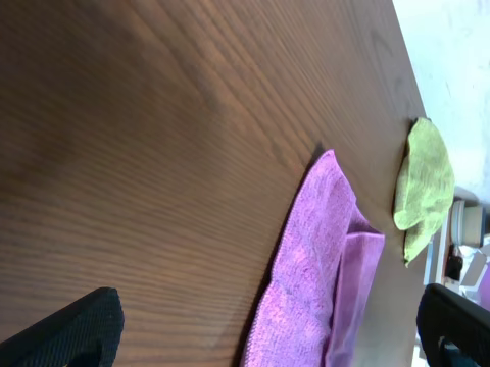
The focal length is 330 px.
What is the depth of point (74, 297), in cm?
14.9
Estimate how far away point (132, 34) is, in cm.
16.2
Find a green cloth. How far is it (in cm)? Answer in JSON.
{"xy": [426, 178], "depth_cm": 62.4}
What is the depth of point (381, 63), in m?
0.483
